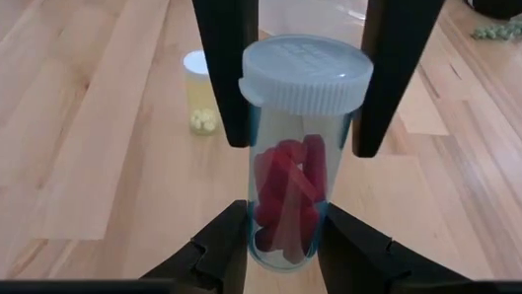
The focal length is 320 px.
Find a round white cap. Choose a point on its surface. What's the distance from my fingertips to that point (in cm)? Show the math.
Where the fingertips would meet: pixel (285, 213), depth: about 10.9 cm
Round white cap: pixel (308, 72), depth: about 6.7 cm
Ahead = object depth - fingertip depth = 6.7 - 10.9 = -4.2 cm
Right of the fingertips: about 0.1 cm
Down from the fingertips: about -3.6 cm
Total distance = sqrt(ahead^2 + right^2 + down^2) = sqrt((-4.2)^2 + 0.1^2 + (-3.6)^2) = 5.5 cm
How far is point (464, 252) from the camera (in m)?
0.219
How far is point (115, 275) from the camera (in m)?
0.183
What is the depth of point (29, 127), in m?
0.240
